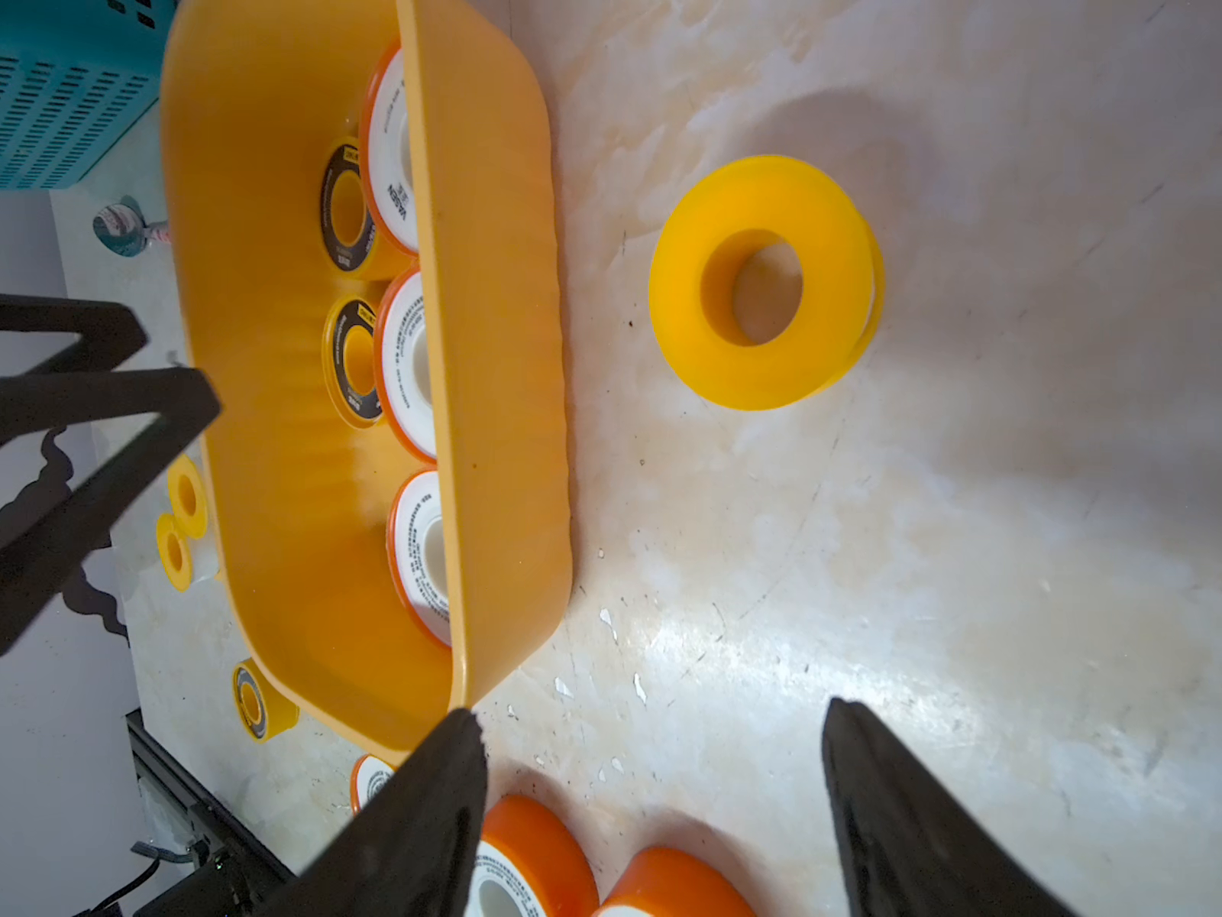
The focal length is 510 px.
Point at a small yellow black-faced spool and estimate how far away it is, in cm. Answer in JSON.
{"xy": [267, 711], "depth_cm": 34.6}
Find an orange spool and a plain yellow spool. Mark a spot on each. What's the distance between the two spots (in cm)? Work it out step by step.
Orange spool: at (669, 883), depth ≈ 18.6 cm
Plain yellow spool: at (766, 202), depth ≈ 12.6 cm
Gap in the image plane ≈ 20.5 cm
Depth gap = 18.6 − 12.6 = 6.0 cm
Total distance = √(gap in the image plane² + depth gap²) = √(20.5² + 6.0²) = 21.4 cm
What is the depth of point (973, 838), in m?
0.06
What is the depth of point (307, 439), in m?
0.25
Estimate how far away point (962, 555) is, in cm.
13.7
